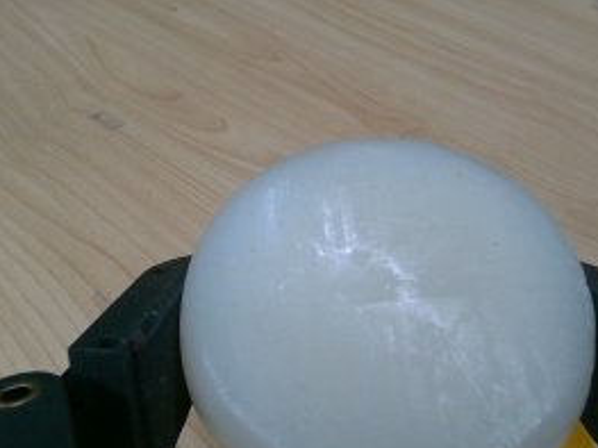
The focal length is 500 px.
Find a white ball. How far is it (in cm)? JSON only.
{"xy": [387, 310], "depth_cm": 7.1}
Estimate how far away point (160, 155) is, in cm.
27.0
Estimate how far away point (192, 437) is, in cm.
18.9
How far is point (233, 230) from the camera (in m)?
0.080
